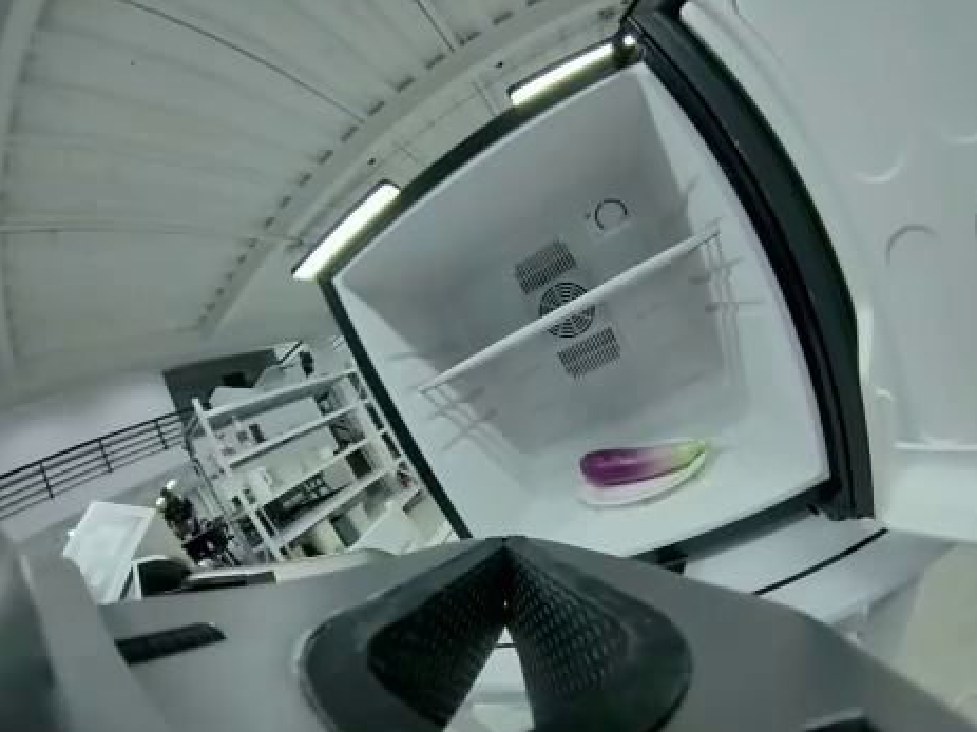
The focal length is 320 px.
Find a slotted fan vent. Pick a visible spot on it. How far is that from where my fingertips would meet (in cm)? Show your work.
Where the fingertips would meet: at (488, 534), depth ≈ 10.7 cm
Slotted fan vent: at (551, 260), depth ≈ 45.1 cm
Forward = object depth − fingertip depth = 45.1 − 10.7 = 34.4 cm
Right of the fingertips ≈ 7.2 cm
Down from the fingertips ≈ -23.8 cm
Total distance = √(forward² + right² + down²) = √(34.4² + 7.2² + (-23.8)²) = 42.4 cm
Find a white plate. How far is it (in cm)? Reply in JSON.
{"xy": [612, 496], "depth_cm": 38.6}
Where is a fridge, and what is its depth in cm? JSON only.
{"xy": [739, 256], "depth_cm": 23.4}
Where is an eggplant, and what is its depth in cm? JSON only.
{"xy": [636, 463], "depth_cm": 38.1}
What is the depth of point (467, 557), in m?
0.09
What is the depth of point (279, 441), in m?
2.67
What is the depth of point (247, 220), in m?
1.83
